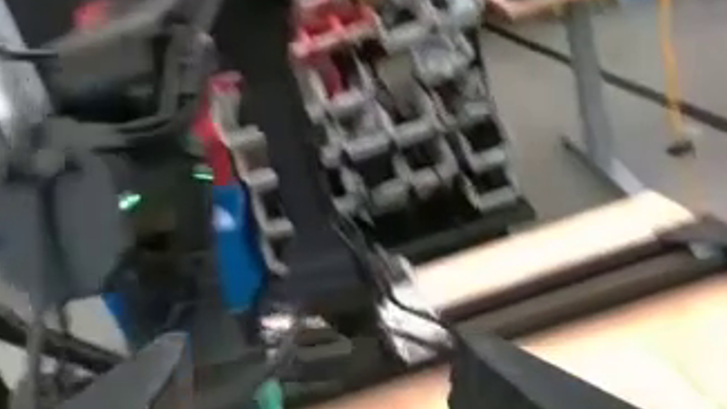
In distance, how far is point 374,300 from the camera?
2.310 feet

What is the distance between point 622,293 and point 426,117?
1717 mm

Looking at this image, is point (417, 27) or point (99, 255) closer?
point (99, 255)

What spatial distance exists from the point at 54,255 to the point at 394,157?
7.095 feet

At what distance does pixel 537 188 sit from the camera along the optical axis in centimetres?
292.8

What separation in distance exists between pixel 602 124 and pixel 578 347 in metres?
2.31

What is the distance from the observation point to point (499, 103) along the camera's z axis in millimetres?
3894

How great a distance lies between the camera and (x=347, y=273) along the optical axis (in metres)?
0.67

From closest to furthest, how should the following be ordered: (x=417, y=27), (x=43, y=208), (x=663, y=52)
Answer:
(x=43, y=208)
(x=417, y=27)
(x=663, y=52)

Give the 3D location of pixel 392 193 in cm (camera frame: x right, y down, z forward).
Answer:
(8.6, -3.4, 245.0)

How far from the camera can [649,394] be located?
25.02 inches

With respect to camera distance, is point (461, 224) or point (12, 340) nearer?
point (12, 340)

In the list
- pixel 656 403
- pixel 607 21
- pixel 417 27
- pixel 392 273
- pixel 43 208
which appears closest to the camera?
pixel 43 208

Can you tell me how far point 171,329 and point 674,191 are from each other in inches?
100.90

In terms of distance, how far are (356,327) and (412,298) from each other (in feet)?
0.35

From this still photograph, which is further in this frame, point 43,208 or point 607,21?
point 607,21

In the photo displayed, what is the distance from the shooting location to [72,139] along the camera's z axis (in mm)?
296

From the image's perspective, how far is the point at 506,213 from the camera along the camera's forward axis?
99.16 inches

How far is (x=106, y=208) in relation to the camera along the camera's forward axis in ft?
0.95

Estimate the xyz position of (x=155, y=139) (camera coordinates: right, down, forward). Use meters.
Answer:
(-0.100, -0.031, 0.337)

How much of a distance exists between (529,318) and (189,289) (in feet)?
1.51

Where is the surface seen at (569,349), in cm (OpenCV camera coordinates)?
(18.8, 13.7, 70.9)

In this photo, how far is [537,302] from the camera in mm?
762
